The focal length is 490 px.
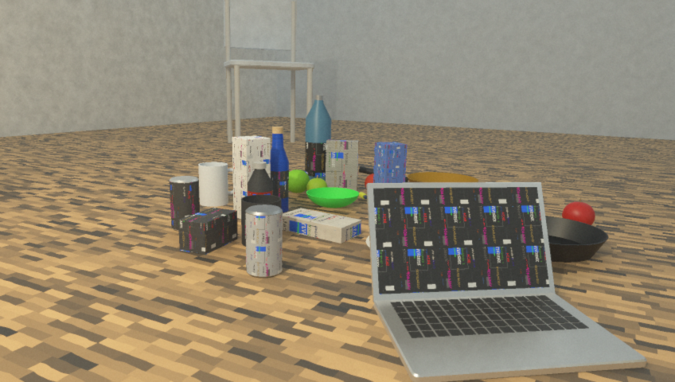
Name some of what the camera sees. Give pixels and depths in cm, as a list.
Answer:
- bottle (279, 168): 130.1 cm
- can (183, 198): 111.6 cm
- box (341, 164): 157.0 cm

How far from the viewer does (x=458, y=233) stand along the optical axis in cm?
81.2

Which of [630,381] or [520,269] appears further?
[520,269]

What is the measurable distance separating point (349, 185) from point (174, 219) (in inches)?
24.38

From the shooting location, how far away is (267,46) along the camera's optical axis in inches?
111.81

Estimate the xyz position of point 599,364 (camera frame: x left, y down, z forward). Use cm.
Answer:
(-32.7, 21.6, 60.7)

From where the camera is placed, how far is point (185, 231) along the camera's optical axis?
994 millimetres

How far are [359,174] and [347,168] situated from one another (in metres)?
0.376

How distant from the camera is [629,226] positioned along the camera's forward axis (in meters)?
1.285

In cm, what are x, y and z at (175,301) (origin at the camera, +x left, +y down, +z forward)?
(25.8, 17.5, 77.5)

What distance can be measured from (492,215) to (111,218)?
3.046 feet

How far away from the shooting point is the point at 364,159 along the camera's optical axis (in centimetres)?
235.4

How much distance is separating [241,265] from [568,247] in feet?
2.120

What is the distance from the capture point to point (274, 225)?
859 mm

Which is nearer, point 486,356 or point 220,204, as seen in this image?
point 486,356

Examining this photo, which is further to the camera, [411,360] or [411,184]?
[411,184]

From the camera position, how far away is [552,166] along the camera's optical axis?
7.494ft

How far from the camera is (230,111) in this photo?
2.837m
